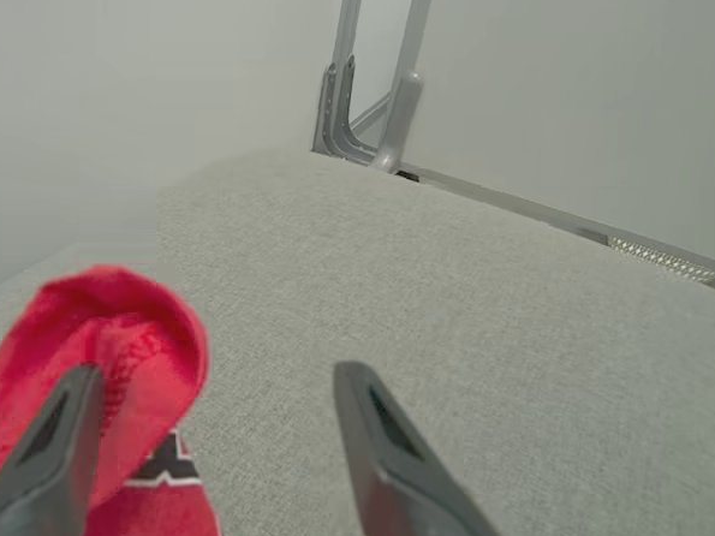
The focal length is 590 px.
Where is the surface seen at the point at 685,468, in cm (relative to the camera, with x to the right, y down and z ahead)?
(16.7, 10.4, 32.8)

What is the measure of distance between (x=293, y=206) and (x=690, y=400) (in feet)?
0.95

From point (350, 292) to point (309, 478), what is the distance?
15.4 centimetres

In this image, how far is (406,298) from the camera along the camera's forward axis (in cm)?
39.7

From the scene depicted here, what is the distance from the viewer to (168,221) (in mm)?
418

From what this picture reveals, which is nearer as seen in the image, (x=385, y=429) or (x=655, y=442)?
(x=385, y=429)

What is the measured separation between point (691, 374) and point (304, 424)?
0.824ft

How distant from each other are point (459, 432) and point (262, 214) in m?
0.23

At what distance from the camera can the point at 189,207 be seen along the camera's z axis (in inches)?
17.41

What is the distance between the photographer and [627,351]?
0.40 metres

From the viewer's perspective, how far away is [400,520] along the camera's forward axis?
75 mm

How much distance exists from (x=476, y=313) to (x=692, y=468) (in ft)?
0.46

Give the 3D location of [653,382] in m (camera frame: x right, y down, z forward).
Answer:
(0.171, 0.069, 0.379)

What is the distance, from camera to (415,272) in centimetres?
42.8

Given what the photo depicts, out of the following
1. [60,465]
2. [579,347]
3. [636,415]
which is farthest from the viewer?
[579,347]

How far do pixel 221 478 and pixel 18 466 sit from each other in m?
0.18

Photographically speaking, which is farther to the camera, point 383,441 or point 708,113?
point 708,113

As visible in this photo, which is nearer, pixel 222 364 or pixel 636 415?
pixel 222 364

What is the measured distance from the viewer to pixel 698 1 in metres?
0.69

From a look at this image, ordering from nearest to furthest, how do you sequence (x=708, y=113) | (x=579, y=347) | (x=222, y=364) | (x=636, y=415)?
(x=222, y=364)
(x=636, y=415)
(x=579, y=347)
(x=708, y=113)

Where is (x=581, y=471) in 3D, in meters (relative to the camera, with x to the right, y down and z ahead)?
(0.109, 0.101, 0.306)

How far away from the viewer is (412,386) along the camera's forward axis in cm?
32.6

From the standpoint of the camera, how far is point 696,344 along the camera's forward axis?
1.385 ft
